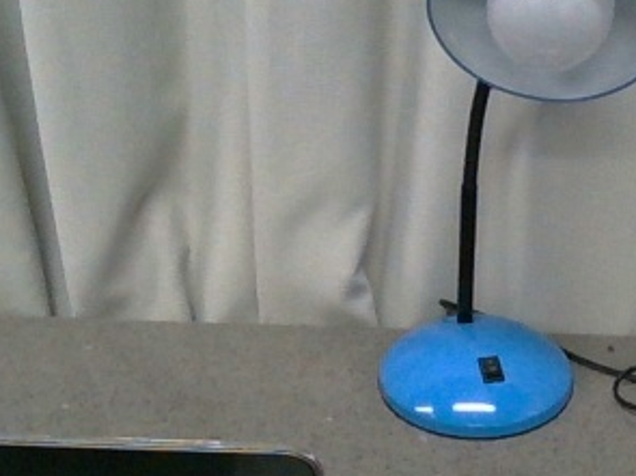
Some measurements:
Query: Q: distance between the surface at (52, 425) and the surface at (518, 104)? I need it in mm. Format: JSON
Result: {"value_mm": 386}
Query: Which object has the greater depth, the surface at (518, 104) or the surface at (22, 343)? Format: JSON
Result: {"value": "surface at (22, 343)"}
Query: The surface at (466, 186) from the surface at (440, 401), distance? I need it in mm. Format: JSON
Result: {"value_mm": 148}
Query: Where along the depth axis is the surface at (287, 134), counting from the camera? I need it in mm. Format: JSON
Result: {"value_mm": 623}
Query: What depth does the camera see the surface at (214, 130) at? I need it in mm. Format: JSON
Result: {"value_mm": 679}
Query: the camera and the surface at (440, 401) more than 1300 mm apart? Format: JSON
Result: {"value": false}
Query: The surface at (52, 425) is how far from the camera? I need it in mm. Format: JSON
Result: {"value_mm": 602}
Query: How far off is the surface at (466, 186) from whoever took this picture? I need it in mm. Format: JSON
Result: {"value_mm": 586}
